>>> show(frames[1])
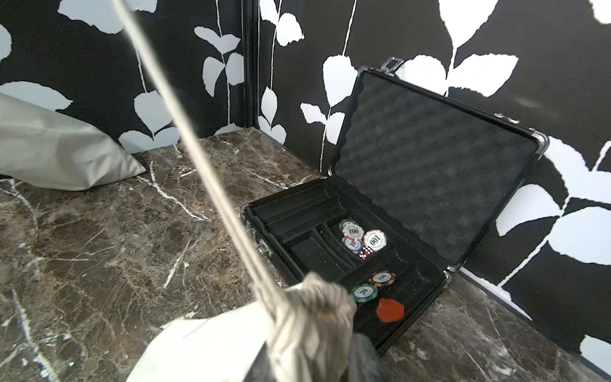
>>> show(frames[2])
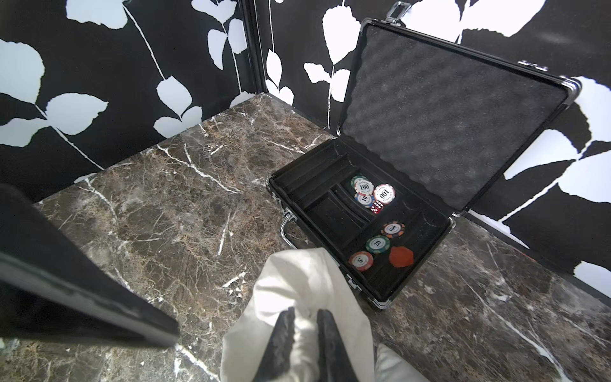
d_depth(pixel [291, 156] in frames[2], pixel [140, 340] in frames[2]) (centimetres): 43.7
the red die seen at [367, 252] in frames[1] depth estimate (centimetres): 42.0
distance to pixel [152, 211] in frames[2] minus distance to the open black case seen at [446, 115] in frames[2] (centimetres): 10.2
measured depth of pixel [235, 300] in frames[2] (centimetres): 33.3
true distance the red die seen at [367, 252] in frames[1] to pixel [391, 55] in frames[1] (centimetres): 31.9
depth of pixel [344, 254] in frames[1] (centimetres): 42.3
